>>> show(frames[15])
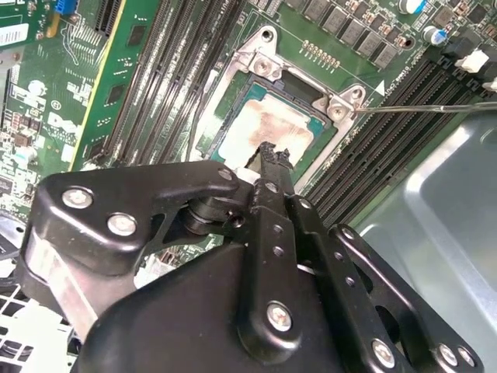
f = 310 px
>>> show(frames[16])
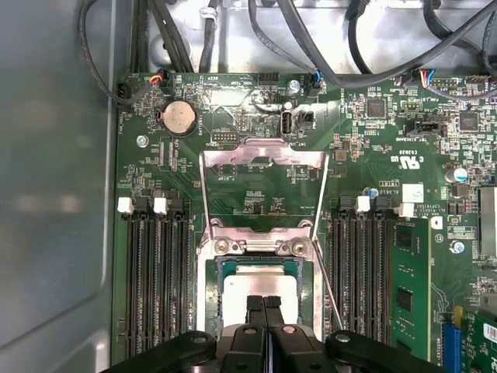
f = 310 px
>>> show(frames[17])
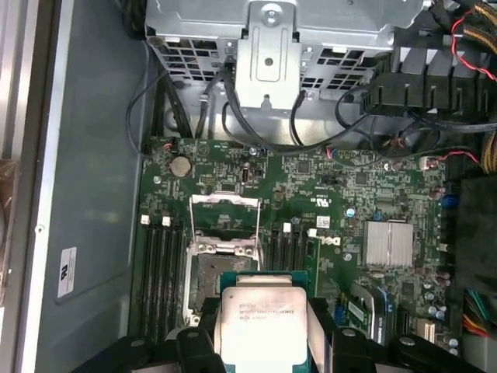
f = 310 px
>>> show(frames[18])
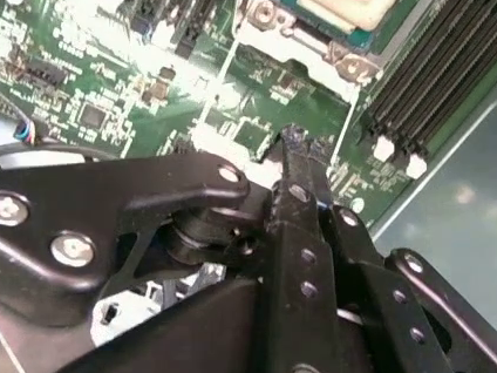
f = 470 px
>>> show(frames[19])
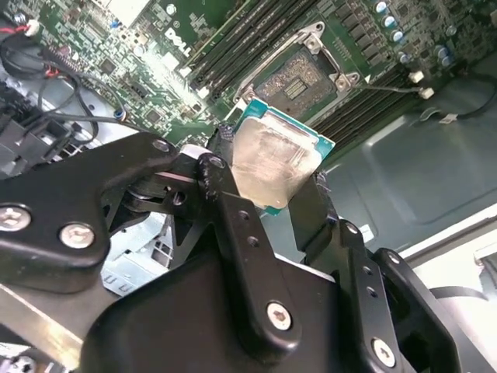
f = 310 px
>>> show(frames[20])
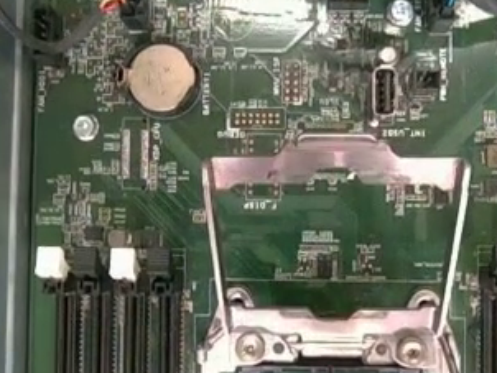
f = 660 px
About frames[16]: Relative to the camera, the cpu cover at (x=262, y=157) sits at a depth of 18.8 centimeters.
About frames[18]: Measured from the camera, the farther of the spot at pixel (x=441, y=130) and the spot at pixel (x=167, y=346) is the spot at pixel (x=441, y=130).
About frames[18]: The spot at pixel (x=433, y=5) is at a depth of 20.1 centimeters.
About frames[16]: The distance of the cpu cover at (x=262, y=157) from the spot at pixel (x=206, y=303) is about 9.4 centimeters.
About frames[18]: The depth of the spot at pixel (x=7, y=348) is 6.2 centimeters.
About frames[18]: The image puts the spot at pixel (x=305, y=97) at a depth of 22.6 centimeters.
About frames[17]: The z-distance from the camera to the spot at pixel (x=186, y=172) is 30.5 centimeters.
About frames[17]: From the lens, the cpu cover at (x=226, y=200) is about 30.8 centimeters away.
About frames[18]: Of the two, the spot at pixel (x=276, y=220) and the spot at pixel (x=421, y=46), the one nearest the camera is the spot at pixel (x=276, y=220).
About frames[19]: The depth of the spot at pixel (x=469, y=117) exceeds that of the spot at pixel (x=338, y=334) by 17.0 centimeters.
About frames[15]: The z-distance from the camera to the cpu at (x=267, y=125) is 16.5 centimeters.
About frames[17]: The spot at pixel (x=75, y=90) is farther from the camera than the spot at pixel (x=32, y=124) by 2.7 centimeters.
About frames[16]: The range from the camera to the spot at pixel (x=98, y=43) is 17.3 centimeters.
